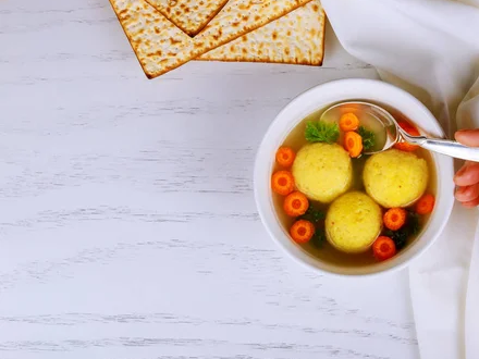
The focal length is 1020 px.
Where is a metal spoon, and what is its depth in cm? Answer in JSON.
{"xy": [420, 140], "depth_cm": 82.6}
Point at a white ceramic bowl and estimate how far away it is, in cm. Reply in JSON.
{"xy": [326, 101], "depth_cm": 85.0}
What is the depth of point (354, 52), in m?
0.88
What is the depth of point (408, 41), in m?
0.87
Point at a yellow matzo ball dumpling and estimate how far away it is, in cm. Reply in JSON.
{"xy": [395, 177], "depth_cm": 83.9}
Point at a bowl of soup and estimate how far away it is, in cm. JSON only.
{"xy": [352, 182], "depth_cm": 86.9}
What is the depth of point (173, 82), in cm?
91.6
